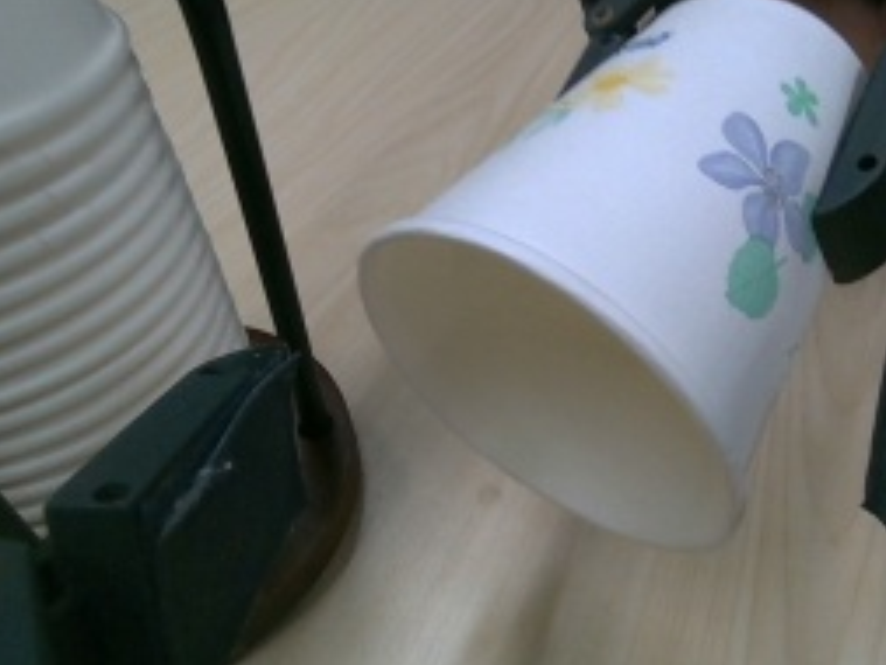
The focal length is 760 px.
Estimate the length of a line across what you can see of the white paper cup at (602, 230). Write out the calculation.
Physical size: about 5.7 cm
Opposite edges: (464, 181), (813, 306)
Apparent size = sqrt((813 - 464)^2 + (306 - 181)^2) = 371 px
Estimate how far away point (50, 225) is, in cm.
10.9
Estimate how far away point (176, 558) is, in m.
0.066
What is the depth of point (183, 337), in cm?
14.0
